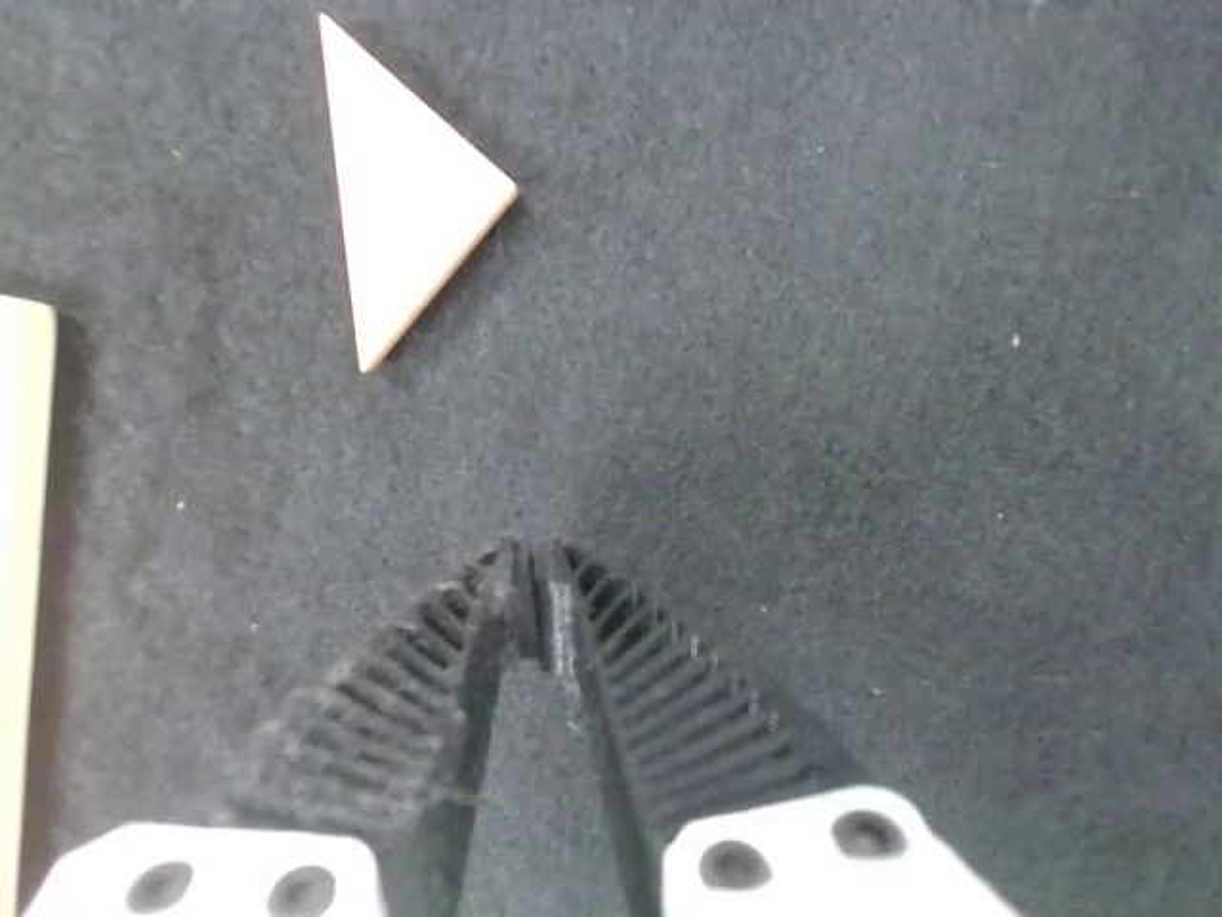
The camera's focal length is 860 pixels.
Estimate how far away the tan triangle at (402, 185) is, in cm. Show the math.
Real size ~ 2.3 cm
Opposite edges: (339, 193), (506, 174)
Size in pixels = sqrt((506 - 339)**2 + (193 - 174)**2) = 168 px
Depth = focal length * real size / size in pixels = 860 * 2.3 / 168 = 11.8 cm
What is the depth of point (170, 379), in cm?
13.2
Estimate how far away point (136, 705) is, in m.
0.14
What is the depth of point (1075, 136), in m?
0.13
